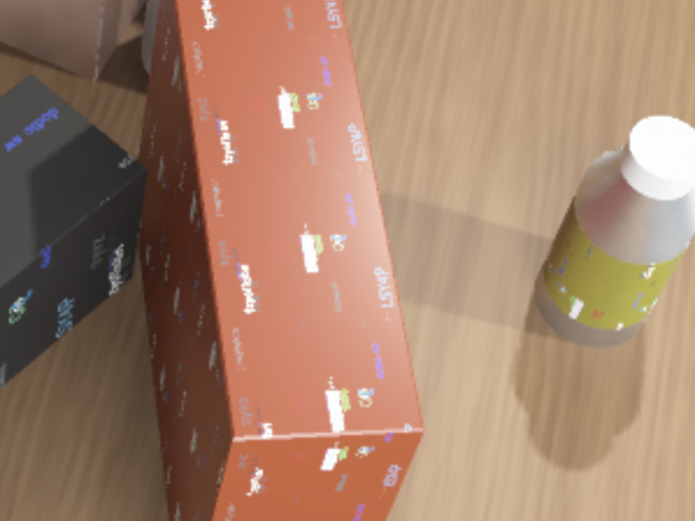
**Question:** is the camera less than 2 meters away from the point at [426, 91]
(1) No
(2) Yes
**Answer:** 2

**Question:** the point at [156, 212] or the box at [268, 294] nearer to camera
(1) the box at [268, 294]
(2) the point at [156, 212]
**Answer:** 1

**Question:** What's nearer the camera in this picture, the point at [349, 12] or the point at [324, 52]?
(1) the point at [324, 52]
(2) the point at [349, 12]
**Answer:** 1

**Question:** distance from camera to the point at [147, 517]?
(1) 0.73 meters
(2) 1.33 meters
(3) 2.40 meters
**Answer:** 1

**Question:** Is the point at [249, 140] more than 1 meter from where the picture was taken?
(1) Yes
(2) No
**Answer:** 2

